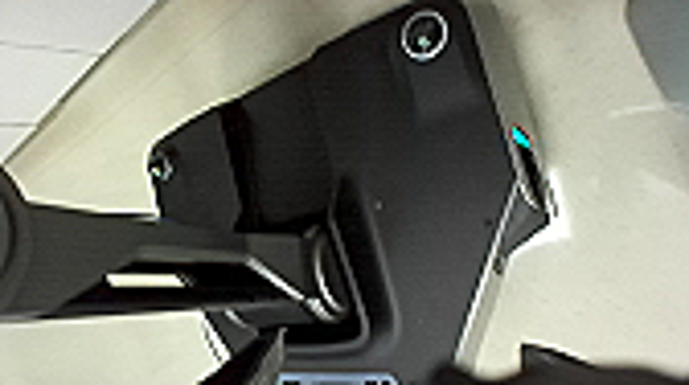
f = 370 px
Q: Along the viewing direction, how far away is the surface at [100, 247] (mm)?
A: Depth: 231 mm.
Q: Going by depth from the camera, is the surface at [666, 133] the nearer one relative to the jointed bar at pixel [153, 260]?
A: No.
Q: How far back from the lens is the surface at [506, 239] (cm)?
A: Somewhere near 43.0 cm.
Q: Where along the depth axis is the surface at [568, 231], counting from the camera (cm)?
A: It's roughly 66.2 cm from the lens.
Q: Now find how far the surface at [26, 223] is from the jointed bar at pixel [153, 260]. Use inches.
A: The distance is about 3.7 in.
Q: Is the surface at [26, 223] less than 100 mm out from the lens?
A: No.
